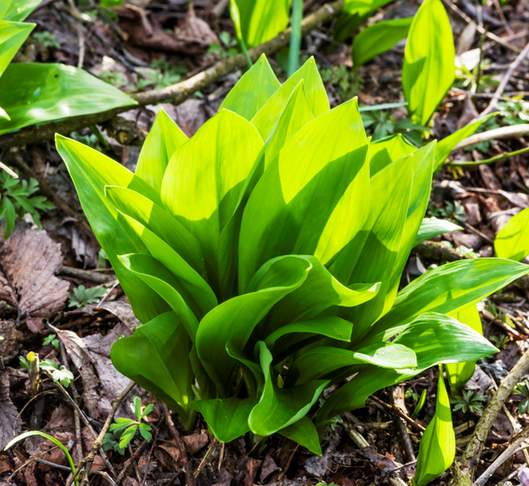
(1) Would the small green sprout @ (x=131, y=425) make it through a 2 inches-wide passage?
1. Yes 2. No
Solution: 1
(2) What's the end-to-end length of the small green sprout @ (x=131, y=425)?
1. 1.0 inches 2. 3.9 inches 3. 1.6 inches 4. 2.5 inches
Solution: 3
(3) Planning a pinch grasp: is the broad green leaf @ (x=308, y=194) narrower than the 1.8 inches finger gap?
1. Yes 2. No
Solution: 2
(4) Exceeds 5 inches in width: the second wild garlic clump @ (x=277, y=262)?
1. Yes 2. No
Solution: 1
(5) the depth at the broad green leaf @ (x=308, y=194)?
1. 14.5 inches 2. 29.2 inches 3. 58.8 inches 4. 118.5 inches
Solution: 1
